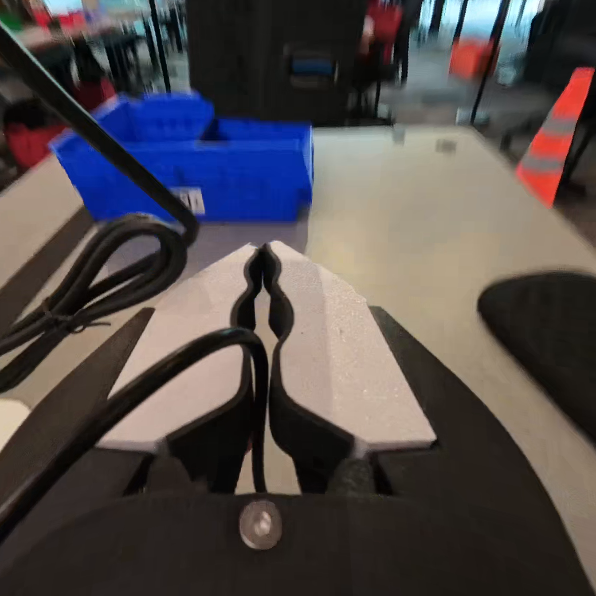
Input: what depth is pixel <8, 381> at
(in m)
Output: 0.127 meters
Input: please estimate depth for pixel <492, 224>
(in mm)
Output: 439 millimeters
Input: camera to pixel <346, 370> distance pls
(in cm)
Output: 7.9 centimeters
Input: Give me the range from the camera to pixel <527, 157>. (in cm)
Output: 125.8 centimeters
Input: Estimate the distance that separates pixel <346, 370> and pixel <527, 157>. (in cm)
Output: 148.2 centimeters
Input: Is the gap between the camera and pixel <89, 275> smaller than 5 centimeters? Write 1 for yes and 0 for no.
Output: 0
